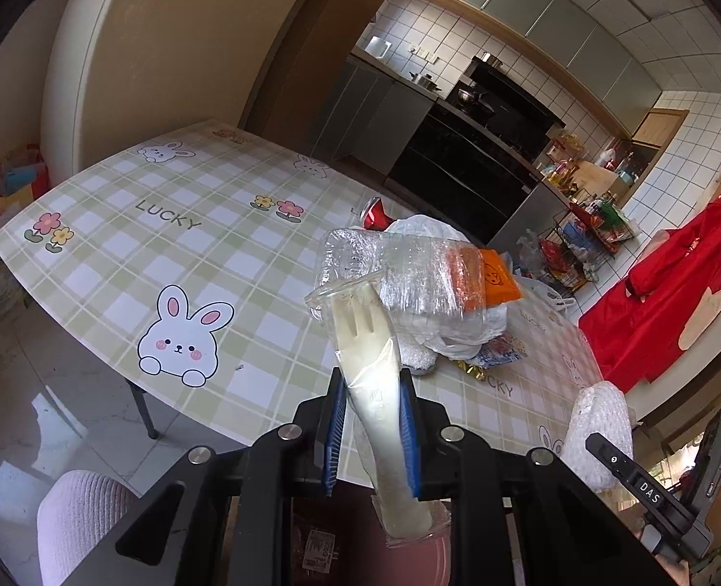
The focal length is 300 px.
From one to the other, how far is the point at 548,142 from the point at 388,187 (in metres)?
1.45

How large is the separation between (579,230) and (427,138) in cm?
117.9

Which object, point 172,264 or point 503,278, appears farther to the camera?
point 503,278

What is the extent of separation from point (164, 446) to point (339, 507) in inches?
15.96

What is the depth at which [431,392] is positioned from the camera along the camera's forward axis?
0.31 metres

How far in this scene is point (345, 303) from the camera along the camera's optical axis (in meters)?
0.13

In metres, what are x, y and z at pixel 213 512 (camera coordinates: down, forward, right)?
(0.055, 0.054, -0.038)

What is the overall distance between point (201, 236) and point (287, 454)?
0.985ft

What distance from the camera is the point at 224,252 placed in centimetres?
30.5

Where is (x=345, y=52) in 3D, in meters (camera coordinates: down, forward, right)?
(-0.803, 0.763, -0.058)

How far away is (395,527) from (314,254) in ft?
1.06

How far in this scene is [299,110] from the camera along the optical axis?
830 millimetres

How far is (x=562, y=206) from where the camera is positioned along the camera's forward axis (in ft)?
5.61

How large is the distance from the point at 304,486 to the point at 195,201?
1.239ft

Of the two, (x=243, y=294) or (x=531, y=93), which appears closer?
(x=243, y=294)

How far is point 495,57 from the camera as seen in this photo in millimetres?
1671

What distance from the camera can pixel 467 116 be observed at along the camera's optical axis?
5.518 feet

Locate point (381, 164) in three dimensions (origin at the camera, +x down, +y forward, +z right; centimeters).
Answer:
(-95.5, 207.8, 15.0)

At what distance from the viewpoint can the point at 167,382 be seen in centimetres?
18.6

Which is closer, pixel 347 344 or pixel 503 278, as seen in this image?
pixel 347 344

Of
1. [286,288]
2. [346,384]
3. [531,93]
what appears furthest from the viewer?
[531,93]

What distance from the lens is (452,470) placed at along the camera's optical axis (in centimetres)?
6.9

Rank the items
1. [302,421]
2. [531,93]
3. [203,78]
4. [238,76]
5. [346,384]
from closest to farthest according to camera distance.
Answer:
[302,421] → [346,384] → [203,78] → [238,76] → [531,93]
